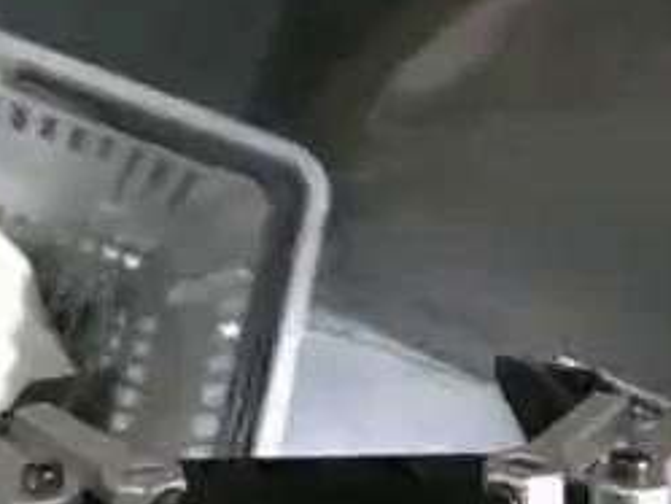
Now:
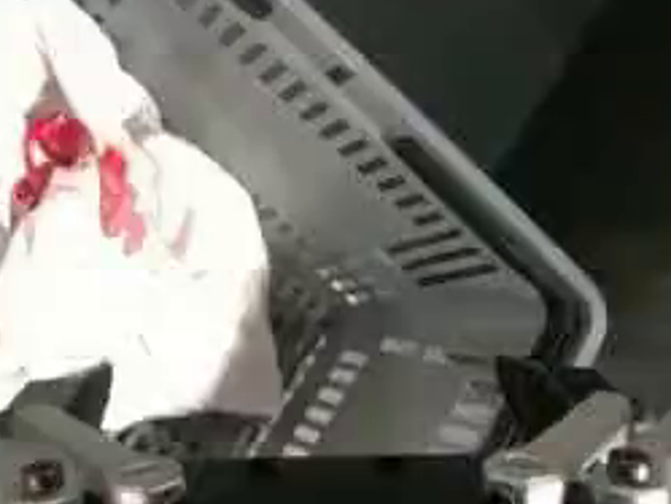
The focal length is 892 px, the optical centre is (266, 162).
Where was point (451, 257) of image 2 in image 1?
[161, 178]
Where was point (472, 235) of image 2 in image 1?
[155, 148]
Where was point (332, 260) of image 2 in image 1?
[80, 232]
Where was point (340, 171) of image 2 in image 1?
[15, 139]
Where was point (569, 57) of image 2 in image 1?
out of view
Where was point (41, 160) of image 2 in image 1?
out of view
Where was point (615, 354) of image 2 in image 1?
[381, 212]
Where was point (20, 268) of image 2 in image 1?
out of view
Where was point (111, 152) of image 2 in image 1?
out of view
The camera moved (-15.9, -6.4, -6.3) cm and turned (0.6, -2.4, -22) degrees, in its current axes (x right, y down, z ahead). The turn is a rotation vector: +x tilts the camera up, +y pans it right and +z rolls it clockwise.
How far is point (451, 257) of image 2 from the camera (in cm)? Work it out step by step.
Match in image 1: (161, 178)
Lens distortion: small
With the camera's turn undone = (161, 178) rotated by (-0.6, 2.4, 22) degrees = (198, 154)
Disparity in x = 198 - 451 = -253 px
Pixels from centre = 198 - 266 = -68 px
Depth = (focal length * move right - pixels from centre * move ahead) / disparity = (892 * (-15.9) - (-68) * (-6.3)) / (-253) = (-14182.8 - 428.4) / (-253) = -14611.2 / (-253) = 57.8 cm
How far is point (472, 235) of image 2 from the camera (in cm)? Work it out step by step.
Match in image 1: (155, 148)
Lens distortion: small
With the camera's turn undone = (155, 148) rotated by (-0.6, 2.4, 22) degrees = (203, 124)
Disparity in x = 203 - 472 = -269 px
Pixels from centre = 203 - 266 = -63 px
Depth = (focal length * move right - pixels from centre * move ahead) / disparity = (892 * (-15.9) - (-63) * (-6.3)) / (-269) = (-14182.8 - 396.9) / (-269) = -14579.7 / (-269) = 54.2 cm
